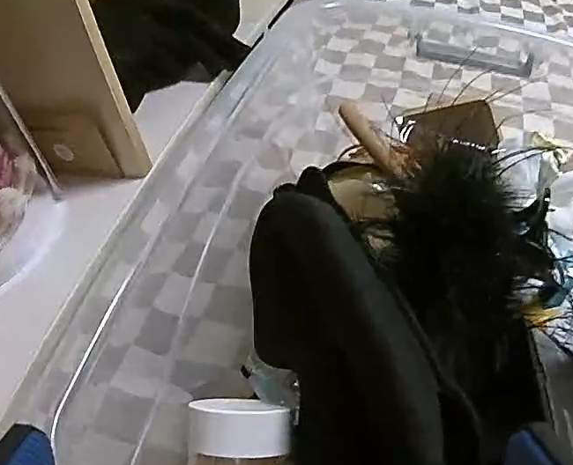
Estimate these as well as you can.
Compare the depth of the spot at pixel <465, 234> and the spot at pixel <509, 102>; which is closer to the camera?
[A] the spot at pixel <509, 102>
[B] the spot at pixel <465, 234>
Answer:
[B] the spot at pixel <465, 234>
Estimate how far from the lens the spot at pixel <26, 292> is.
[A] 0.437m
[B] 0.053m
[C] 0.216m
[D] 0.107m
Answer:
[A] 0.437m
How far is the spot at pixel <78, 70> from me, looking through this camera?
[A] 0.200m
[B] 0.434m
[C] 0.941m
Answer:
[B] 0.434m
